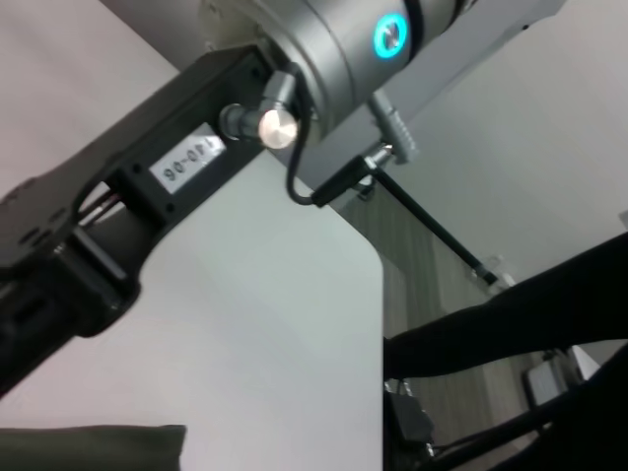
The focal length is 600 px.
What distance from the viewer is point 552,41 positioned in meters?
2.161

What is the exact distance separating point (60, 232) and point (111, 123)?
0.312 m

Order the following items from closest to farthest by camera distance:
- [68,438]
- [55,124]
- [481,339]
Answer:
[68,438], [55,124], [481,339]

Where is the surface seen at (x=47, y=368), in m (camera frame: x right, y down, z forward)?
(-0.122, 0.061, 0.277)

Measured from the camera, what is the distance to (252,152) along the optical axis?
0.557 feet

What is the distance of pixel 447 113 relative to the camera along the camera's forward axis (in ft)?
7.779

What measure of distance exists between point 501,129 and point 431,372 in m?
1.322

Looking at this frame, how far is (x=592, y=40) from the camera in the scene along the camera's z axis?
2.149 meters

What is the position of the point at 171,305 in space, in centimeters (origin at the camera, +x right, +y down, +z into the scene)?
(-8.5, 4.2, 35.6)

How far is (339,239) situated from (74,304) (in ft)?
1.450

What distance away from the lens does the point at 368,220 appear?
2.419 metres

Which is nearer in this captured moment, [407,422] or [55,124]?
[55,124]

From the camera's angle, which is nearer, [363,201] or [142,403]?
[142,403]

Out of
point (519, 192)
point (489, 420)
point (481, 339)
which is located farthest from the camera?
point (519, 192)

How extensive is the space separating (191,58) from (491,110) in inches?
78.26

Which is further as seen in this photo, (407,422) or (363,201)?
(363,201)

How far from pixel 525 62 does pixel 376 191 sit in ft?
2.622

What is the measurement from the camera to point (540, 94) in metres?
2.293

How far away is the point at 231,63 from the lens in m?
0.162

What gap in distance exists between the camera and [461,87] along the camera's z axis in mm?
2297

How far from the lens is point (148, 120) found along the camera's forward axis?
15.8 centimetres

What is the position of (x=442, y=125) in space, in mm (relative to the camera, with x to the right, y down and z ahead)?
(510, -438, 2407)

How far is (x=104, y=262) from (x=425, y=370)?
4.420ft
